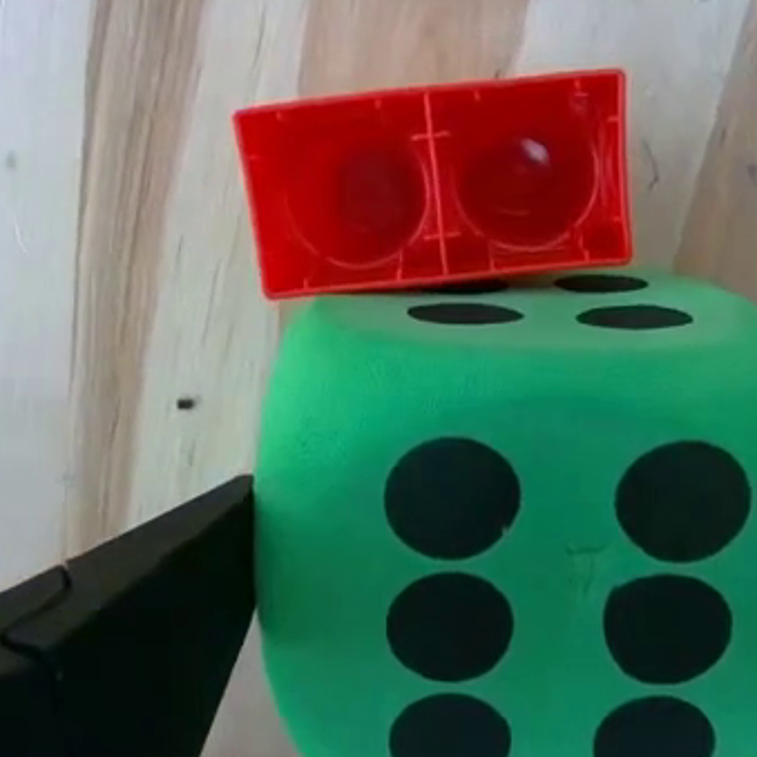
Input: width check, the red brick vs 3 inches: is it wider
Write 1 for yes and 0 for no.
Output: 0
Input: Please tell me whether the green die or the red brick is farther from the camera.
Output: the red brick
